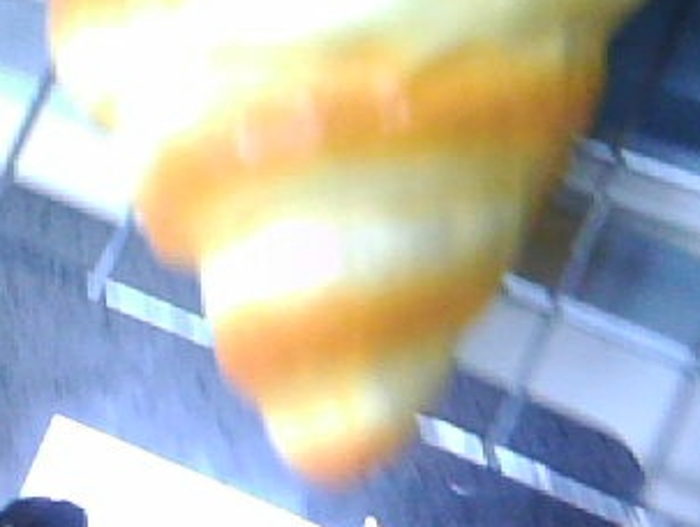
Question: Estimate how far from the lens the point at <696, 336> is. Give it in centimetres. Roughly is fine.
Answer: 20

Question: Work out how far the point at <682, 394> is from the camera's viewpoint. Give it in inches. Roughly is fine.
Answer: 8

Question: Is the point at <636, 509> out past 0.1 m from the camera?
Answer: Yep

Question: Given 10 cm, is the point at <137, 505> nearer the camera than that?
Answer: Nope

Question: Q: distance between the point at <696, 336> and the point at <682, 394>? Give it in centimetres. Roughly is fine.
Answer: 1

